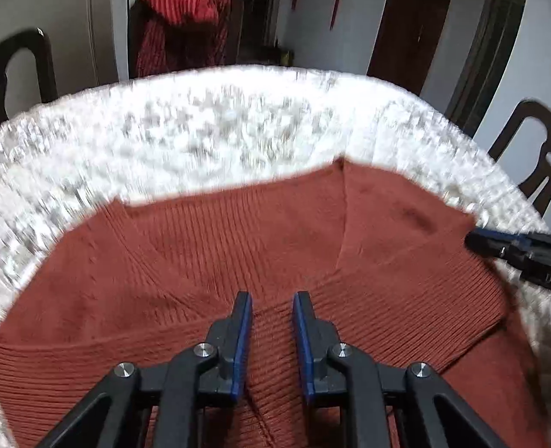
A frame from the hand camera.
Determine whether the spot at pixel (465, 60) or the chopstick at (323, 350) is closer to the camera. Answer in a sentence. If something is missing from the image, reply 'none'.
none

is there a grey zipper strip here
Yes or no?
no

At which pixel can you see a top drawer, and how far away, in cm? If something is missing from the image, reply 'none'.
none

how far is it the spot at pixel (440, 366) to the spot at pixel (71, 243)
Answer in a sentence.
My estimate is 23.9 cm.

At which pixel can you see a rust-red knit sweater, and how far away, in cm? If something is missing from the image, reply 'none'.
(232, 244), 15.9 cm

